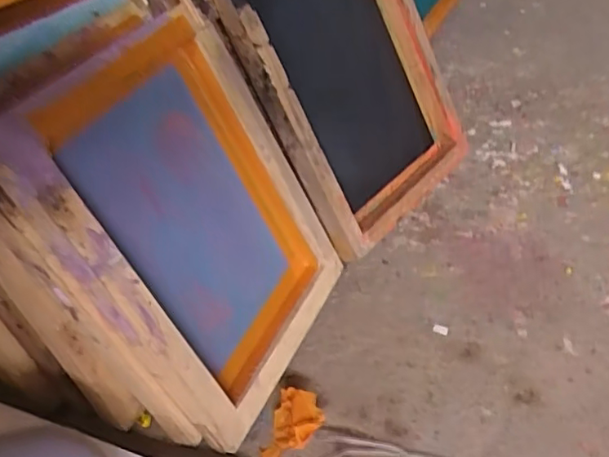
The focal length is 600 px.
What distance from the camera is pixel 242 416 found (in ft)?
2.151

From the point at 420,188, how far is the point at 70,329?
569 mm

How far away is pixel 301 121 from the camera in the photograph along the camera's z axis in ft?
2.588

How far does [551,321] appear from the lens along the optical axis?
2.579 feet

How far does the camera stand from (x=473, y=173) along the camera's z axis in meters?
1.021

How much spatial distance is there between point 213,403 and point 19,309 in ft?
0.721

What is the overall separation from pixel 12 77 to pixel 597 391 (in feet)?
2.353

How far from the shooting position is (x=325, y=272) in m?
0.786

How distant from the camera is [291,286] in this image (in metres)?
0.782

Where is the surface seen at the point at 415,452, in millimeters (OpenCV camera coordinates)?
(125, 252, 664)

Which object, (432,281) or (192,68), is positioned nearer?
(192,68)

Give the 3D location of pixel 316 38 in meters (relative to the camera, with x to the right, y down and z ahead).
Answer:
(0.019, -0.300, 0.949)

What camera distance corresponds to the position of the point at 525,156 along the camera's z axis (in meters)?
1.056

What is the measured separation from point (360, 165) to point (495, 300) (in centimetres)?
44.8

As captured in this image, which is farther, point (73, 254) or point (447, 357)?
point (447, 357)

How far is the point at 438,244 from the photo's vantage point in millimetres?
909

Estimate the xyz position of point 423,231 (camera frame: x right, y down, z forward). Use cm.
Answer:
(18.6, 0.5, 93.1)

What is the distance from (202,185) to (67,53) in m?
0.205

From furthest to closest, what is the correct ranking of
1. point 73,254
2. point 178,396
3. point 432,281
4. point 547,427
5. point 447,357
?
1. point 432,281
2. point 447,357
3. point 547,427
4. point 178,396
5. point 73,254

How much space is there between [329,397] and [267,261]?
0.594ft

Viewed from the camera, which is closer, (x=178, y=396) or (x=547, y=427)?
(x=178, y=396)

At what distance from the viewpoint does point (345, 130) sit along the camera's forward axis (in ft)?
3.715

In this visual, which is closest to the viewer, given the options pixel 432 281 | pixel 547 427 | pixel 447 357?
pixel 547 427
